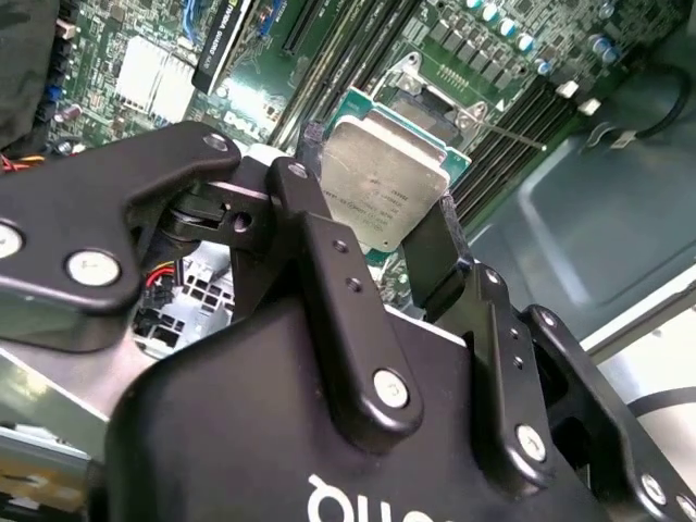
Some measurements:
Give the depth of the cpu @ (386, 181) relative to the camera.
5.7 inches
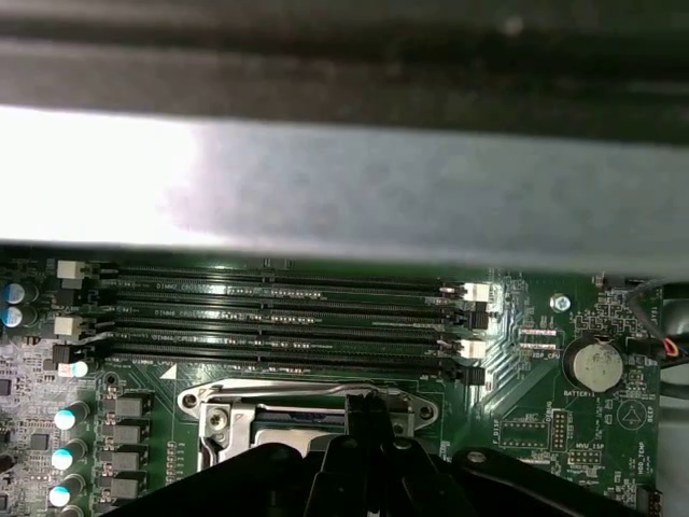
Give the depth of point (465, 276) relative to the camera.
6.6 inches
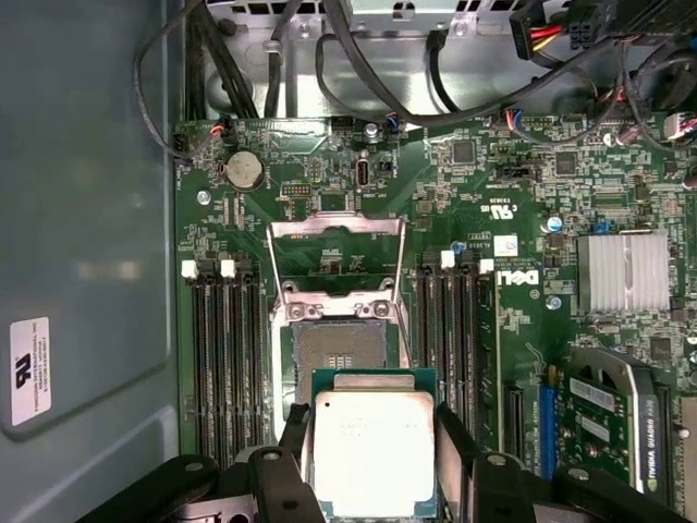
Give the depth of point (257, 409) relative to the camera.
9.4 inches
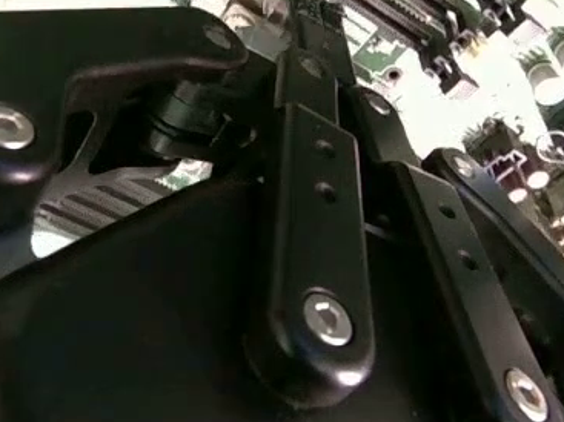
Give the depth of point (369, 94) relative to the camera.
5.2 inches
